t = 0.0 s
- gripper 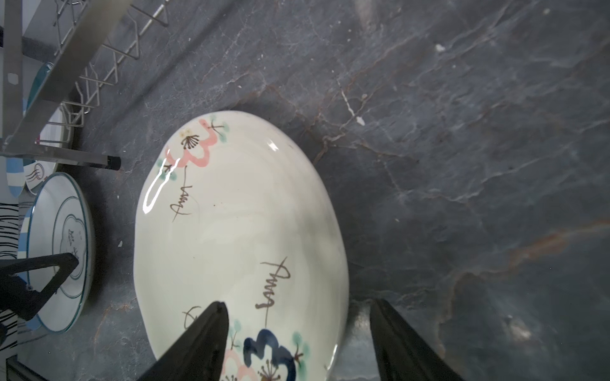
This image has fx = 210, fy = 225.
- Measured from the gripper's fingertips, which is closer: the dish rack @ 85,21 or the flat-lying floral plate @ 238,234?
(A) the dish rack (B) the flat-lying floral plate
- (B) the flat-lying floral plate
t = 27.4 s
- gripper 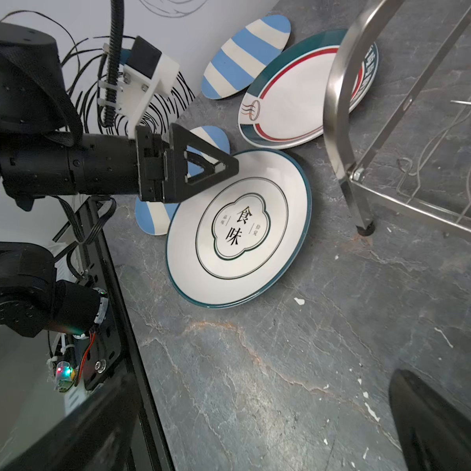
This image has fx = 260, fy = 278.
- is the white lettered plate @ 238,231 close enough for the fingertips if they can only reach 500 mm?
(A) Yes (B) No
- (A) Yes
